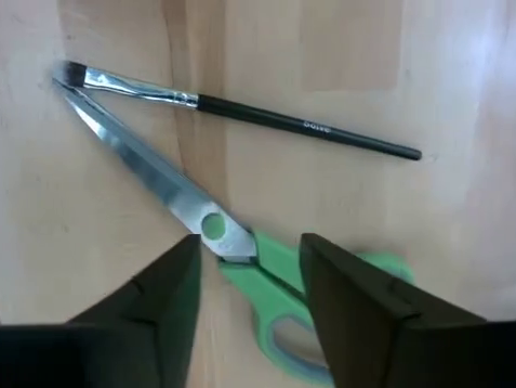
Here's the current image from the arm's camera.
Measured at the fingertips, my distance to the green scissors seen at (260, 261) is 5.0 centimetres.
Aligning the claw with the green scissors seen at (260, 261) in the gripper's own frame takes 0.4 centimetres to the right and 2.8 centimetres down.
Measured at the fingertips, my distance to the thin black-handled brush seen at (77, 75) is 9.1 centimetres.
